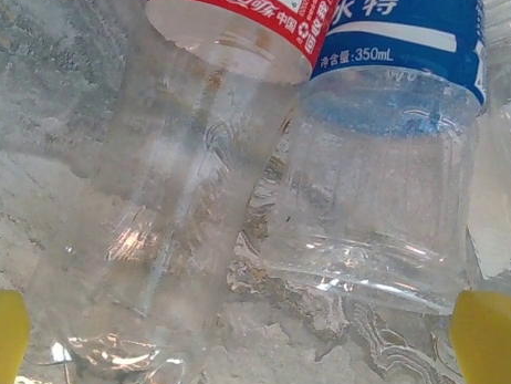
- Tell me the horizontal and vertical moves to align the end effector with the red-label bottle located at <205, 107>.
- left: 14mm and up: 9mm
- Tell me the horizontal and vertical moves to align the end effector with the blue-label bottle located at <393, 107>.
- right: 50mm and up: 24mm
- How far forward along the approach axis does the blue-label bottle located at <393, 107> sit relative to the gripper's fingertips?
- 64mm
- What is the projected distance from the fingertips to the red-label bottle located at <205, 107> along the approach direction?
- 105mm
